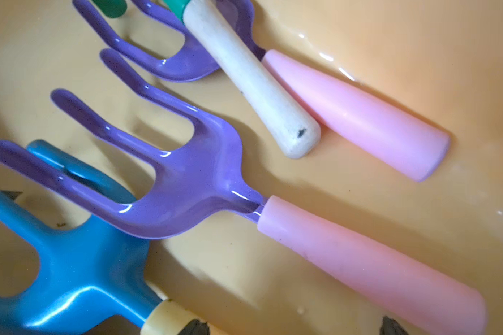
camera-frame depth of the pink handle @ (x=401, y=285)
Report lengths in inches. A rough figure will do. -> It's roughly 4 inches from the lens.
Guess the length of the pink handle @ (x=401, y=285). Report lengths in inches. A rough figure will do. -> Maybe 4 inches.
